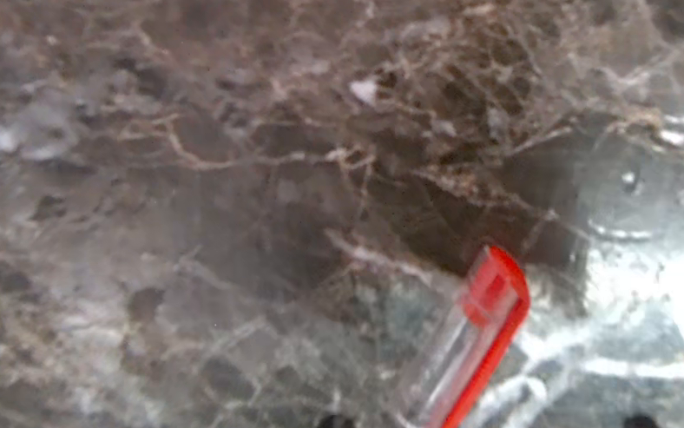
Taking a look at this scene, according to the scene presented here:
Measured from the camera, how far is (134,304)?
0.123m

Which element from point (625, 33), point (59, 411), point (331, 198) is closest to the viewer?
point (625, 33)

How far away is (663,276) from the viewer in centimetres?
10.2

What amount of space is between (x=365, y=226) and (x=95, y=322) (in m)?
0.053

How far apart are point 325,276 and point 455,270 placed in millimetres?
24

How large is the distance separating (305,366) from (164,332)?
26 millimetres

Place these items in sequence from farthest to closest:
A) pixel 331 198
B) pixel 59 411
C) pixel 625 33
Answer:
pixel 59 411
pixel 331 198
pixel 625 33

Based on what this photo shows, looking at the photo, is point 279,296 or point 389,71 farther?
point 279,296

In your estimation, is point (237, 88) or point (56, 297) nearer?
point (237, 88)

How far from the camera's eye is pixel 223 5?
0.313 ft

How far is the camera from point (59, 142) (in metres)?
0.111

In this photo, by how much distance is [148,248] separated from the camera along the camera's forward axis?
0.117m

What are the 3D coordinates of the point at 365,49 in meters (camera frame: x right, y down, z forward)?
(0.004, -0.025, 0.094)

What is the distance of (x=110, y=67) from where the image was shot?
0.103 metres

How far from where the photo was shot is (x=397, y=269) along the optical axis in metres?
0.111

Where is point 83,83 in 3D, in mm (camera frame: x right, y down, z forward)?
(-40, -21, 105)

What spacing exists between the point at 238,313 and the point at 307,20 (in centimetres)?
5.4

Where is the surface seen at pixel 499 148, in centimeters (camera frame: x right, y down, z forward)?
(2.7, -1.0, 9.7)

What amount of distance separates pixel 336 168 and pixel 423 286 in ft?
0.087

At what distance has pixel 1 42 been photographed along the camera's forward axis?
10.5 cm

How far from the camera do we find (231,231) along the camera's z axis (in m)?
0.113
